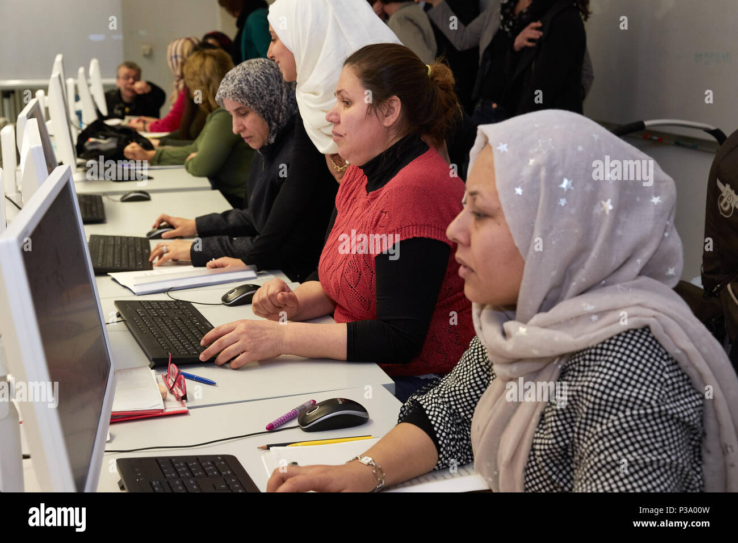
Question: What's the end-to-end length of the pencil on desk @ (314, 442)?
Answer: 0.6 ft

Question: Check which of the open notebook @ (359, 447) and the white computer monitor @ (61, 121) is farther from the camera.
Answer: the white computer monitor

